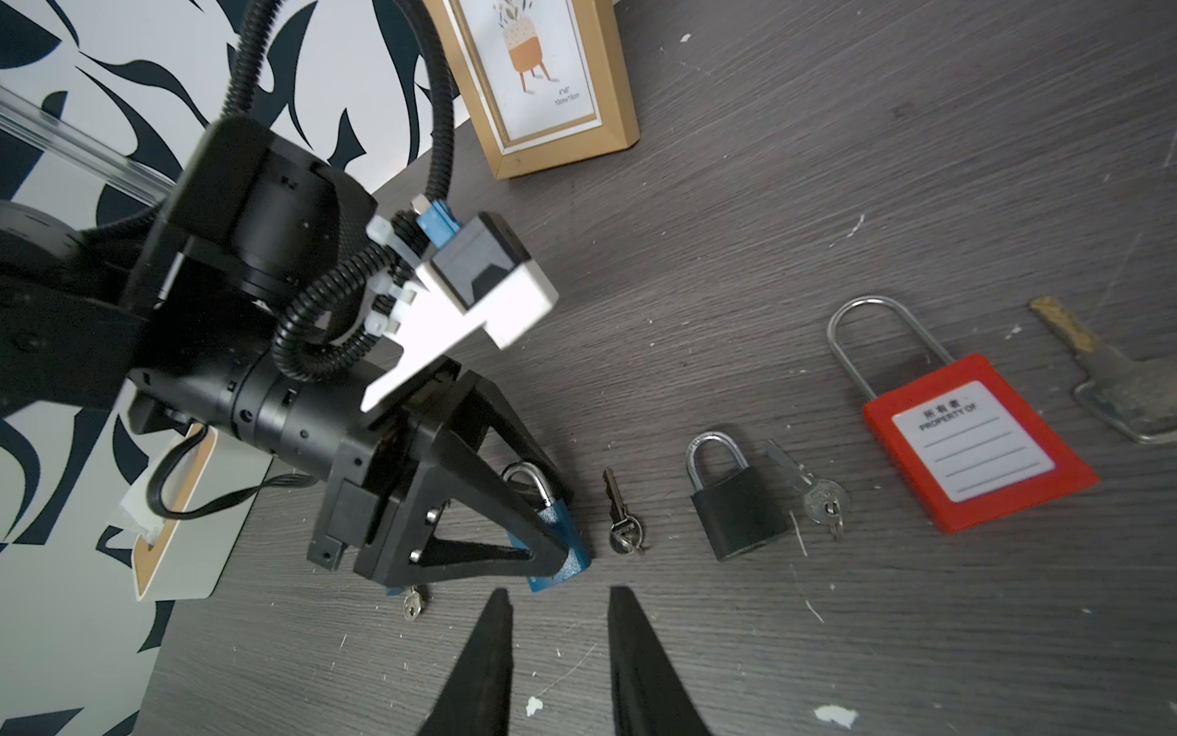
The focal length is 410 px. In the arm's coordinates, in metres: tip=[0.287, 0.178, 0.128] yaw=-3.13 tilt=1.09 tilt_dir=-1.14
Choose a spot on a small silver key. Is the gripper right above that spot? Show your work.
Small silver key: pixel (827, 499)
Where the gripper would land: (724, 601)
Error right in the image ≈ 0.048 m
Error up in the image ≈ 0.033 m
Image right, in the arm's axes = (cos(yaw), sin(yaw)) = (cos(-3.13), sin(-3.13)) = (-1.000, -0.012)
Image up, in the arm's axes = (-sin(yaw), cos(yaw)) = (0.012, -1.000)
Move = error right × image right + error up × image up = 0.048 × (-1.000, -0.012) + 0.033 × (0.012, -1.000) = (-0.048, -0.034) m
Target = tip + move = (0.287, 0.178) + (-0.048, -0.034) = (0.239, 0.144) m
Length of the move = √((-0.048)² + (-0.034)²) = 0.059 m
Lined up (within 0.02 m)? 0.059 ≥ 0.02, so no
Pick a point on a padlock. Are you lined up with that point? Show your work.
Padlock: pixel (982, 461)
Where the gripper would land: (724, 601)
Error right in the image ≈ 0.094 m
Error up in the image ≈ 0.037 m
Image right, in the arm's axes = (cos(yaw), sin(yaw)) = (cos(-3.13), sin(-3.13)) = (-1.000, -0.012)
Image up, in the arm's axes = (-sin(yaw), cos(yaw)) = (0.012, -1.000)
Move = error right × image right + error up × image up = 0.094 × (-1.000, -0.012) + 0.037 × (0.012, -1.000) = (-0.094, -0.038) m
Target = tip + move = (0.287, 0.178) + (-0.094, -0.038) = (0.193, 0.140) m
Length of the move = √((-0.094)² + (-0.038)²) = 0.101 m
Lined up (within 0.02 m)? 0.101 ≥ 0.02, so no
